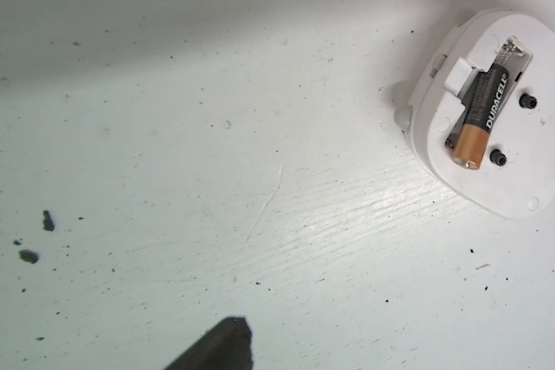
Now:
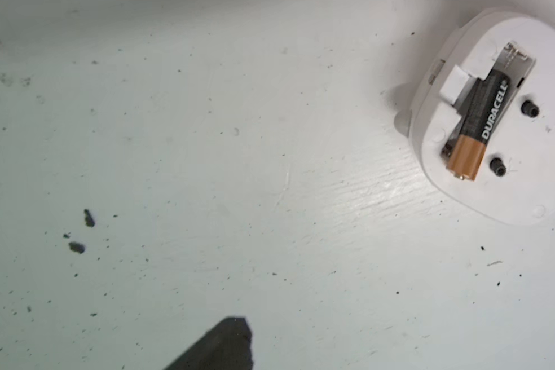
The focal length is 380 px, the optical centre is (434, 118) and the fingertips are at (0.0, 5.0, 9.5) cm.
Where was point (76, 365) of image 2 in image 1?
out of view
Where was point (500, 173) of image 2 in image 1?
[500, 163]
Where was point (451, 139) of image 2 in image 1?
[454, 130]
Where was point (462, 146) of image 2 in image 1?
[467, 135]
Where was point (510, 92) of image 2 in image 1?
[509, 85]
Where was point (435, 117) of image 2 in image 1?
[441, 107]
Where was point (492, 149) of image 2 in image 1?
[493, 140]
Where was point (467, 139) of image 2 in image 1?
[473, 128]
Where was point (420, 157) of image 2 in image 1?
[424, 149]
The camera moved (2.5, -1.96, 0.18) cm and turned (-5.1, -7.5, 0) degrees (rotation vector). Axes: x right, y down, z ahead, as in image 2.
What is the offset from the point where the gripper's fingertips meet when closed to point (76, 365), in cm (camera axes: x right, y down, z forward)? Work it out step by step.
Same point in image 1: out of view, so can't triangulate
Depth by eye ≈ 20.7 cm
Right of the camera ≈ -19.5 cm
Down from the camera ≈ 12.6 cm
Offset = (right, down, depth) − fingertips = (-19.5, 12.6, 20.7) − (0.0, 5.0, 9.5) = (-19.5, 7.6, 11.2) cm
Is that point where the fingertips would close? no
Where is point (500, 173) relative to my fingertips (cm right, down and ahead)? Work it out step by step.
Same point in image 1: (500, 163)
Lens distortion: small
Corrected for the turn = (500, 163) rotated by (5.1, 7.5, 0) degrees = (552, 130)
Disparity in x = 552 − 500 = 52 px
Pixels from centre = 552 − 434 = 118 px
Depth = (focal length × move right − pixels from centre × move ahead) ÷ disparity = (380 × 2.5 − 118 × 0.18) ÷ 52 = (950 − 21.24) ÷ 52 = 928.76 ÷ 52 = 17.9 cm
Right of the camera ≈ 3.1 cm
Down from the camera ≈ 2.4 cm
Offset = (right, down, depth) − fingertips = (3.1, 2.4, 17.9) − (0.0, 5.0, 9.5) = (3.1, -2.6, 8.4) cm
Is that point where the fingertips would close? no
